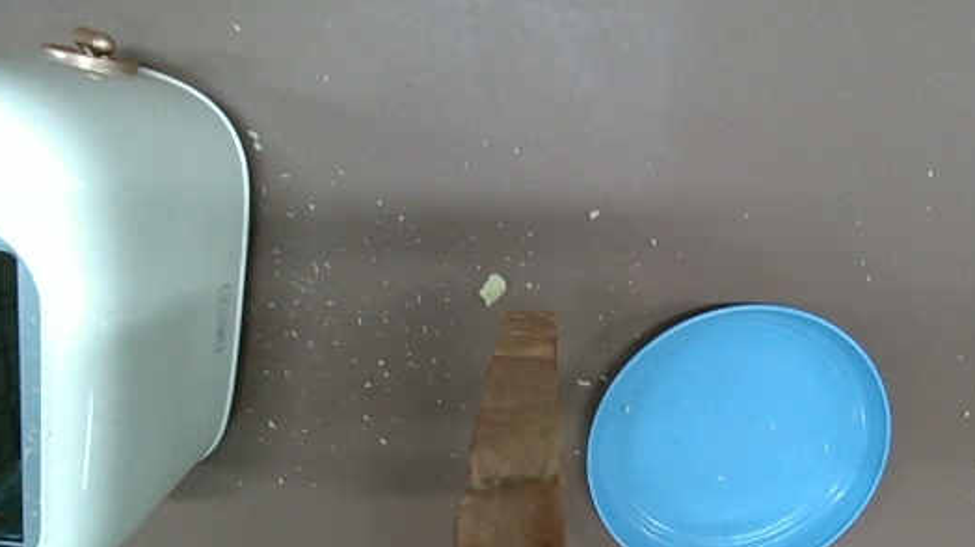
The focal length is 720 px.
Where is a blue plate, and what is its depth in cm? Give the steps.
Pixel: (737, 443)
Endpoints: (588, 443), (888, 443)
Span in pixels = 888 - 588 = 300 px
True span ≈ 19.7 cm
Distance from the camera = focal length * true span / span in pixels = 720 * 19.7 / 300 = 47.3 cm
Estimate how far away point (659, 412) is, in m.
0.47
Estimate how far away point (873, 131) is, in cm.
42.1
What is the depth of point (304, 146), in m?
0.40
